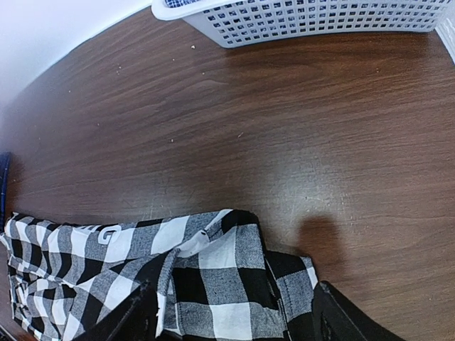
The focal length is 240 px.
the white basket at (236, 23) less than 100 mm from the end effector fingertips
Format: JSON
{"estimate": false}
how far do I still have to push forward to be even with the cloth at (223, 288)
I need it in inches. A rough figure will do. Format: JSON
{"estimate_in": 3}
